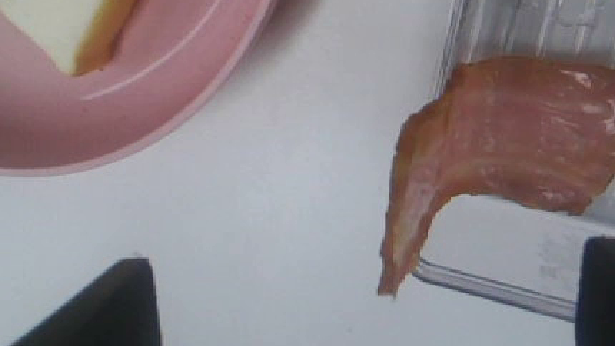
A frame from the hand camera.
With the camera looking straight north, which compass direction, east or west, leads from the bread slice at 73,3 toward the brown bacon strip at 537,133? east
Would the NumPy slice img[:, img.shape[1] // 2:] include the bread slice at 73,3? no
